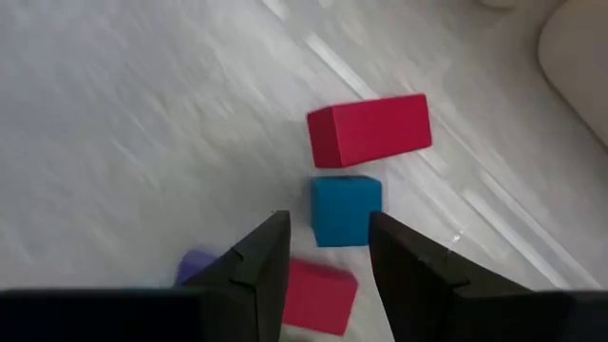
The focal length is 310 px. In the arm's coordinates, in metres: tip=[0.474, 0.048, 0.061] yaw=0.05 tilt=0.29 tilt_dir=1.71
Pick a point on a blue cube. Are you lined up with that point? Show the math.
Blue cube: at (346, 211)
Spot straight below the gripper: (328, 206)
Offset right in the image ≈ 0.008 m
Offset up in the image ≈ -0.002 m
Image right, in the arm's axes = (cos(yaw), sin(yaw)) = (cos(0.05), sin(0.05)) = (0.999, 0.050)
Image up, in the arm's axes = (-sin(yaw), cos(yaw)) = (-0.050, 0.999)
Move = offset right × image right + offset up × image up = 0.008 × (0.999, 0.050) + (-0.002) × (-0.050, 0.999) = (0.008, -0.002) m
Target = tip + move = (0.474, 0.048) + (0.008, -0.002) = (0.482, 0.046) m
Distance to move = √(0.008² + (-0.002)²) = 0.008 m
Lined up (within 0.02 m)? 0.008 < 0.02, so yes
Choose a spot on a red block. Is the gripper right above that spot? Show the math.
Red block: at (369, 128)
Spot straight below the gripper: (328, 206)
Offset right in the image ≈ 0.020 m
Offset up in the image ≈ 0.036 m
Image right, in the arm's axes = (cos(yaw), sin(yaw)) = (cos(0.05), sin(0.05)) = (0.999, 0.050)
Image up, in the arm's axes = (-sin(yaw), cos(yaw)) = (-0.050, 0.999)
Move = offset right × image right + offset up × image up = 0.020 × (0.999, 0.050) + 0.036 × (-0.050, 0.999) = (0.018, 0.037) m
Target = tip + move = (0.474, 0.048) + (0.018, 0.037) = (0.492, 0.085) m
Distance to move = √(0.018² + 0.037²) = 0.041 m
Lined up (within 0.02 m)? 0.041 ≥ 0.02, so no
